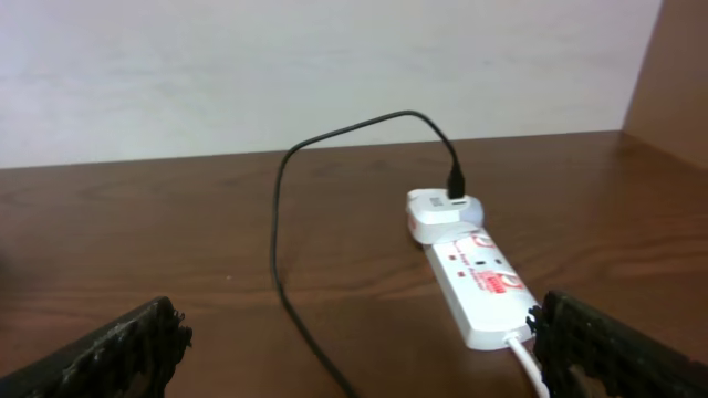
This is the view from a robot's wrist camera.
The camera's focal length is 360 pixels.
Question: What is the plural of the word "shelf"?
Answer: Shelves

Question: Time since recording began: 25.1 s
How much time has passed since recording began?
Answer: 25.1 seconds

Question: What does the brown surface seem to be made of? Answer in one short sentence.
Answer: It seems to be made of wood.

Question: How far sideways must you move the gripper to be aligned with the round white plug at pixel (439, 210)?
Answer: 0.08 m right

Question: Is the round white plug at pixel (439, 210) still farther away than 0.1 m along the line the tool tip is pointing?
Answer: yes

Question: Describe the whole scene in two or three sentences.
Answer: A white power strip with red markings lies on a brown surface, with a white adapter plugged into one end. A black cable runs from the adapter and curves across the surface towards the camera. Two dark gripper fingers show at the lower edges, and there is a pale wall behind.

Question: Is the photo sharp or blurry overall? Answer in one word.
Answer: Blurry

